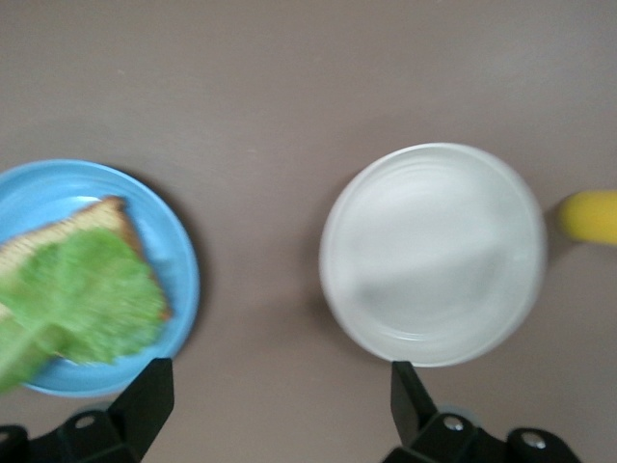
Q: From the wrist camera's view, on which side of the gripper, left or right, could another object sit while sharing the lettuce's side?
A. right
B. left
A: B
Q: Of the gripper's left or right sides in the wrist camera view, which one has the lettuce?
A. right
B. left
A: B
